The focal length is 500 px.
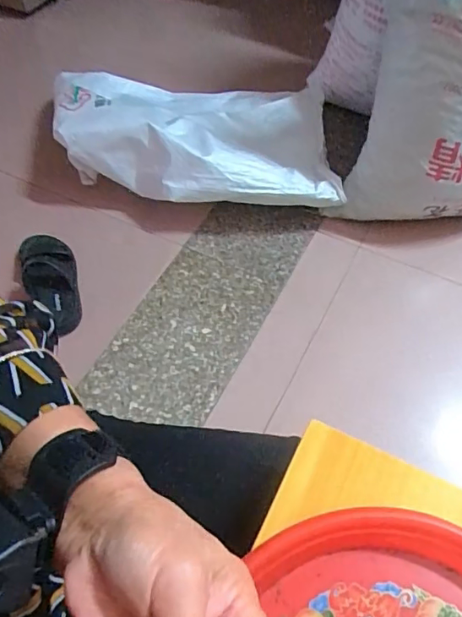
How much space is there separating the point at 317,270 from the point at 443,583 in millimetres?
794

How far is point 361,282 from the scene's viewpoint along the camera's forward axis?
1.043m

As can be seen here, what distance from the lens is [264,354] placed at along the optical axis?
0.936m

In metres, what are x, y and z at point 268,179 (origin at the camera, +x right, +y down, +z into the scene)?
(0.077, -0.266, 1.011)

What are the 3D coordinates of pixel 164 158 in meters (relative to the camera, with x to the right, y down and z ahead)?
(-0.134, -0.303, 0.993)

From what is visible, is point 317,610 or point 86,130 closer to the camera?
point 317,610

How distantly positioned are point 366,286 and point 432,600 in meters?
0.793

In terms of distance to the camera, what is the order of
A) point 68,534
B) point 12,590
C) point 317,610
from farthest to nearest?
point 317,610 > point 68,534 > point 12,590

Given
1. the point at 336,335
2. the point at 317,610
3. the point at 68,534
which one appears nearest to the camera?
the point at 68,534

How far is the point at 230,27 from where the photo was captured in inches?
58.85

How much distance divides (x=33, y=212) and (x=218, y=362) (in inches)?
23.64

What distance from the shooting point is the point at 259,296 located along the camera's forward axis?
101.8 cm

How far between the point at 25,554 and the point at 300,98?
1302mm

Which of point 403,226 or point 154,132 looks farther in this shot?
point 403,226

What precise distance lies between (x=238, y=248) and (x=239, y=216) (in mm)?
89

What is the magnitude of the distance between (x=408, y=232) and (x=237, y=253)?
0.388m

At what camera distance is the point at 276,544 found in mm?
296

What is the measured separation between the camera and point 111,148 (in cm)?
101.4

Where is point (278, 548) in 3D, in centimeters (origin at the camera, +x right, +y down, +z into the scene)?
(2.8, 14.0, 29.5)

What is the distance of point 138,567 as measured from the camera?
224 millimetres

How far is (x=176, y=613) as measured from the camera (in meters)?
0.214

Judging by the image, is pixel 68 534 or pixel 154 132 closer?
pixel 68 534

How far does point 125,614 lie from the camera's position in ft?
0.772
